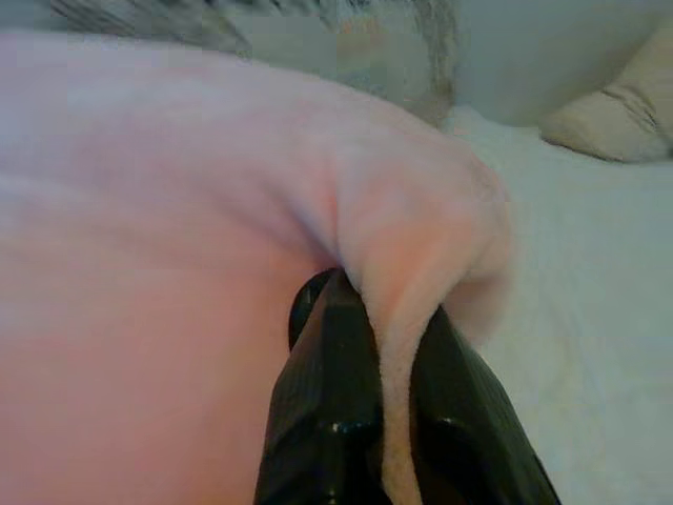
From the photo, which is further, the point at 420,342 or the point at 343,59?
the point at 343,59

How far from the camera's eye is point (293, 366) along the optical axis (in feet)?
0.21

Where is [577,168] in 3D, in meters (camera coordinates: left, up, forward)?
(-0.445, 0.146, 0.776)

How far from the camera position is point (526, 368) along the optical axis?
342 millimetres

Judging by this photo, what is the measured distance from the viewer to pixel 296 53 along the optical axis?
407 millimetres

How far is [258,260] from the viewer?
10.8cm

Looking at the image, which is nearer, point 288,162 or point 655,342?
point 288,162

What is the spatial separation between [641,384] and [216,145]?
382mm

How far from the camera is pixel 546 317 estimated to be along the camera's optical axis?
0.40 metres

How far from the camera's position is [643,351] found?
0.37 metres

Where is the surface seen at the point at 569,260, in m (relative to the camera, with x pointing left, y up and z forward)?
(-0.273, -0.013, 0.493)

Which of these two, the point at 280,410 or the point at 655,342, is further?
the point at 655,342

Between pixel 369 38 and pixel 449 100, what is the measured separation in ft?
1.75

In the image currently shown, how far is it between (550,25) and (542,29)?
1.7cm

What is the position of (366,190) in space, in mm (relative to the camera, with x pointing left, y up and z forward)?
(-7, 12, 92)

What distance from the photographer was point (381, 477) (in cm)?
5.6

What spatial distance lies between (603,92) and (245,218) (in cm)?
98.7

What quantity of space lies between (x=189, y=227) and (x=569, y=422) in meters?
0.31

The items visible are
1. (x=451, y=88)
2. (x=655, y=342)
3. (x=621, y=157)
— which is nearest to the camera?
(x=655, y=342)

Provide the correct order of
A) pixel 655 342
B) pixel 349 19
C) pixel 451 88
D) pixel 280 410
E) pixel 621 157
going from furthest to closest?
pixel 451 88 → pixel 621 157 → pixel 349 19 → pixel 655 342 → pixel 280 410

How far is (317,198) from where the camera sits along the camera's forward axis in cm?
9.9

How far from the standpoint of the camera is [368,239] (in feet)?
0.26

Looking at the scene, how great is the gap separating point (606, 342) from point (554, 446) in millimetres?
142
